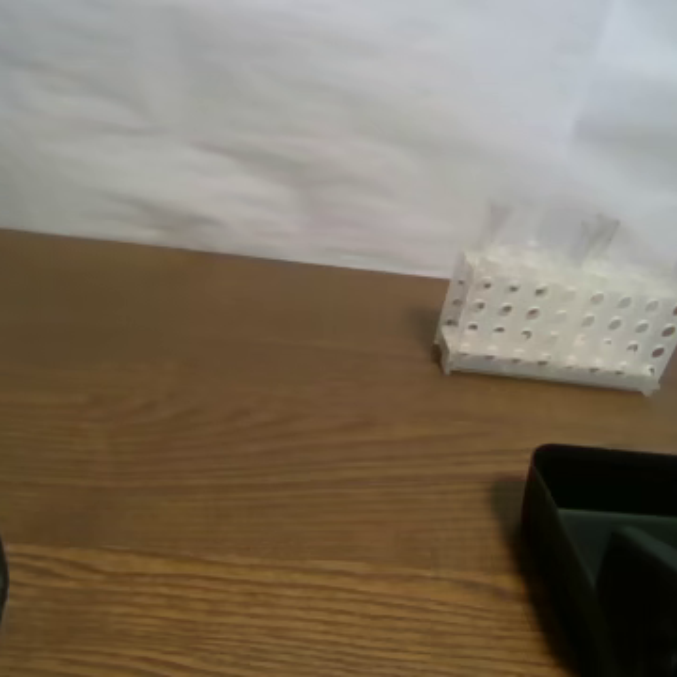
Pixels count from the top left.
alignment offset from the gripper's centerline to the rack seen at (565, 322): Right by 7.7 in, down by 4.8 in.
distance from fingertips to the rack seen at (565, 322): 17.0 in.
